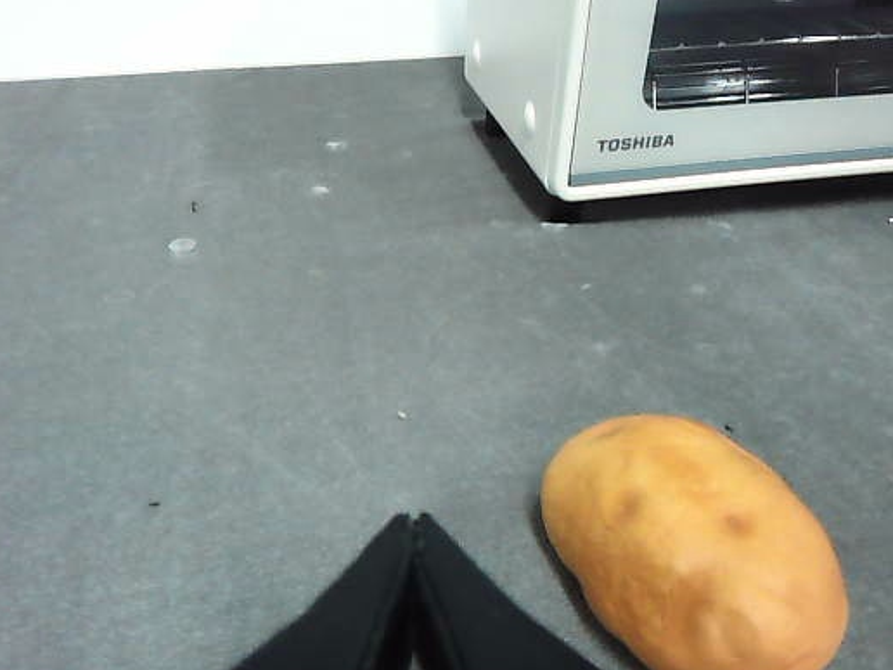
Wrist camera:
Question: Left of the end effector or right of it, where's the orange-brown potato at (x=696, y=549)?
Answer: Right

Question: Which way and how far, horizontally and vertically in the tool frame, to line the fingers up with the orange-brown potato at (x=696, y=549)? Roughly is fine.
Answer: Right 7 centimetres / down 4 centimetres

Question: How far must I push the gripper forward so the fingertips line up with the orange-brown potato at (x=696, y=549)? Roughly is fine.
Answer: Roughly 6 centimetres

